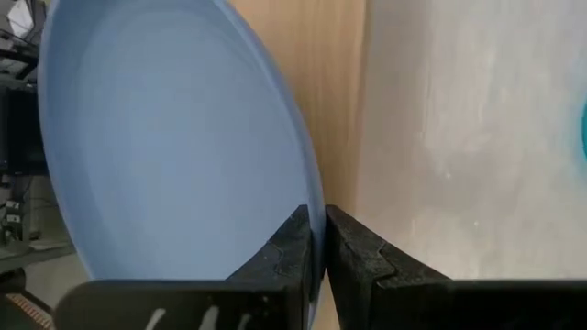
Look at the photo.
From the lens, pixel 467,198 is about 25.5 cm away.
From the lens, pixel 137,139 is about 16.6 cm away.
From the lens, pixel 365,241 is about 7.4 cm away.
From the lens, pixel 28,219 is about 240.3 cm away.
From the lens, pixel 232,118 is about 12.8 cm away.
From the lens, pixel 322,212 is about 9.4 cm away.
